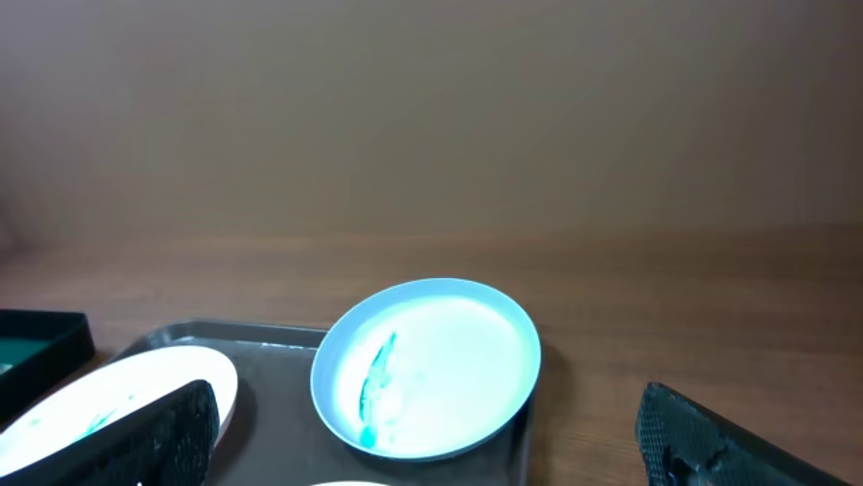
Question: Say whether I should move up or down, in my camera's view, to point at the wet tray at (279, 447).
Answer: down

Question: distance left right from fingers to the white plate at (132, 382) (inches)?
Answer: 10.6 inches to the left

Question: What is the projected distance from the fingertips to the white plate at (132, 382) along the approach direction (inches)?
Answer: about 9.1 inches

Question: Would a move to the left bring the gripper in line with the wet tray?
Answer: yes

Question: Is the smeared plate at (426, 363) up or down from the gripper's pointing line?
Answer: down

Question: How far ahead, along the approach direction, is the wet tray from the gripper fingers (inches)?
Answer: about 6.1 inches

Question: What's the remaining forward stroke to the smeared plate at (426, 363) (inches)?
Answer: about 8.5 inches

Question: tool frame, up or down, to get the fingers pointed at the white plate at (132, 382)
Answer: down

